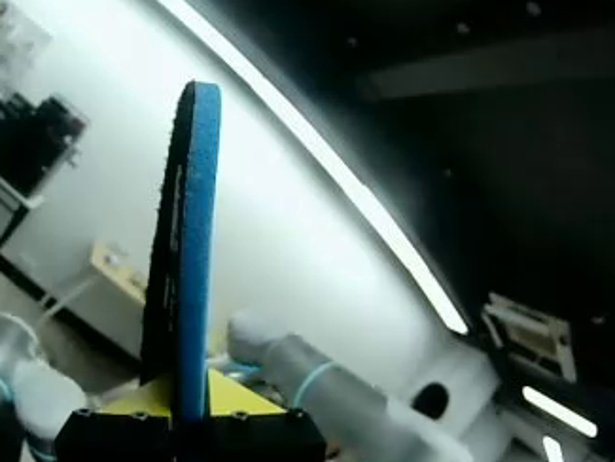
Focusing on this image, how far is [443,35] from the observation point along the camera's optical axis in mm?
2119

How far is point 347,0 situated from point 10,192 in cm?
271.3

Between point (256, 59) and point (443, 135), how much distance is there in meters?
1.712

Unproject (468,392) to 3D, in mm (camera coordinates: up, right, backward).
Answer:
(-2099, 2284, -4787)

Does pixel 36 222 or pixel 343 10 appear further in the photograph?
pixel 343 10

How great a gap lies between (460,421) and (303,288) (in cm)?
321.9

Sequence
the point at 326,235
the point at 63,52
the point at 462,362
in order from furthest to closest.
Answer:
the point at 462,362 → the point at 326,235 → the point at 63,52

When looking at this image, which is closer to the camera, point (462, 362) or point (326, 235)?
point (326, 235)

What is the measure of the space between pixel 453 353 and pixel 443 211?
2076mm

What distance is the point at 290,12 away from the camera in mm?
2932

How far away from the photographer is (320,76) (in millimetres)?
3137

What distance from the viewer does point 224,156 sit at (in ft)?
10.373

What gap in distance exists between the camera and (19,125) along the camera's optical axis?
2.037 meters

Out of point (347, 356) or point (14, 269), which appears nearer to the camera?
point (14, 269)

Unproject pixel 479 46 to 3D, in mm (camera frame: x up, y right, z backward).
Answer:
(918, 964, -1809)

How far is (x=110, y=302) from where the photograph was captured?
2.943 meters

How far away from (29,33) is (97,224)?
5.414 ft

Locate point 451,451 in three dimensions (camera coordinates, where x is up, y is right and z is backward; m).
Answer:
(-0.246, 0.183, -0.393)

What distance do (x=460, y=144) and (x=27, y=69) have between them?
348.0 centimetres

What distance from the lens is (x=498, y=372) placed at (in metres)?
4.884

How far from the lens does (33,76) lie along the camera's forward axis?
2.300 meters

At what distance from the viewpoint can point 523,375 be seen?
4.529 metres

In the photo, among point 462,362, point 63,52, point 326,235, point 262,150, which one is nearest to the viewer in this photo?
point 63,52
